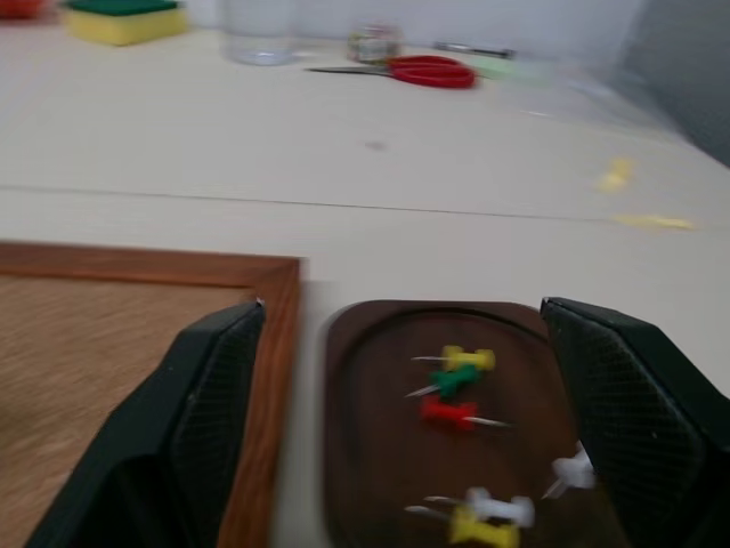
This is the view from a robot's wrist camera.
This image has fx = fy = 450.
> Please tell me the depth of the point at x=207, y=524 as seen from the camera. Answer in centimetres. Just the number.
6.6
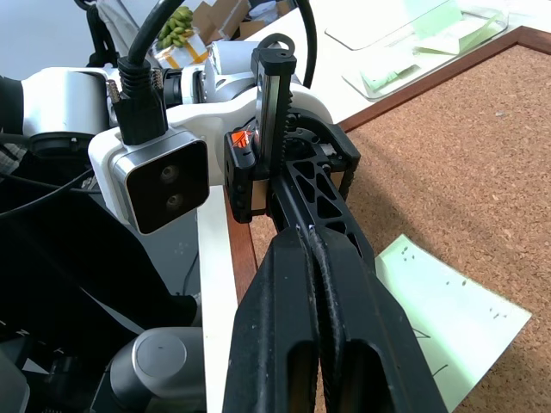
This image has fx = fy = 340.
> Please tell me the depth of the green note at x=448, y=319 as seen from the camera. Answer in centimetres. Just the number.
10.8
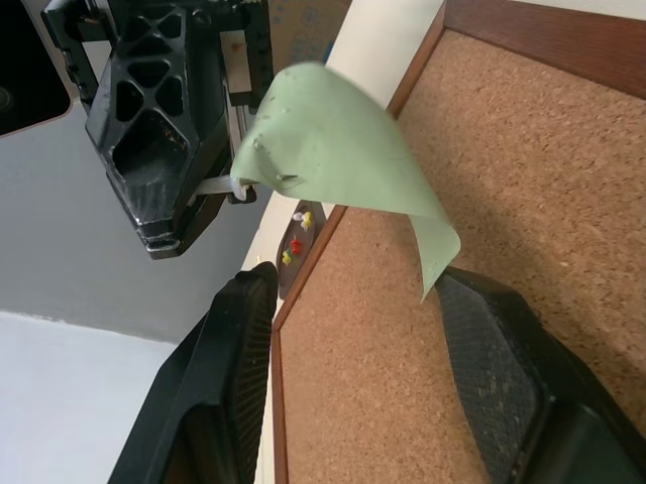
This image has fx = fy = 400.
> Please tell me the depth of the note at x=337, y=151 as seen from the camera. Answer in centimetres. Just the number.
9.4
